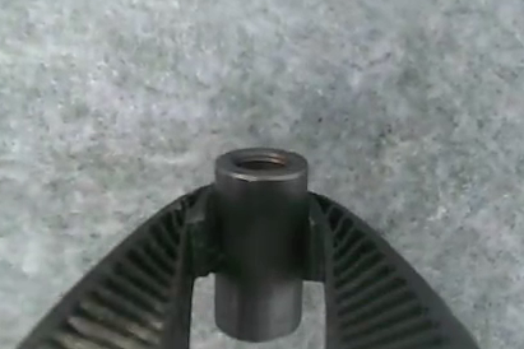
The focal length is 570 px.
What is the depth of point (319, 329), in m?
0.142
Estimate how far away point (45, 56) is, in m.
0.132
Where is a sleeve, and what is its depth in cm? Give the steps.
Position in the image: (259, 259)
Edges: (262, 148), (262, 341)
Span in the image = 341 - 148 = 193 px
Actual span ~ 4.0 cm
Depth = focal length * actual span / span in the image = 570 * 4.0 / 193 = 11.8 cm
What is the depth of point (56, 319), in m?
0.087
